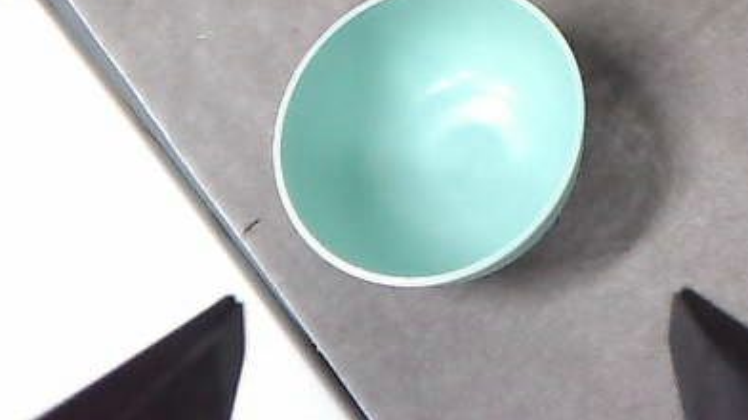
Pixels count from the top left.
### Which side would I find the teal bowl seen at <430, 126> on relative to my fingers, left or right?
left

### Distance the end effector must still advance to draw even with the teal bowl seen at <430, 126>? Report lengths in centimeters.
23.7 cm

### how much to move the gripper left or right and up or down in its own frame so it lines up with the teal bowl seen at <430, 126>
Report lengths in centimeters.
left by 1.1 cm; down by 6.6 cm

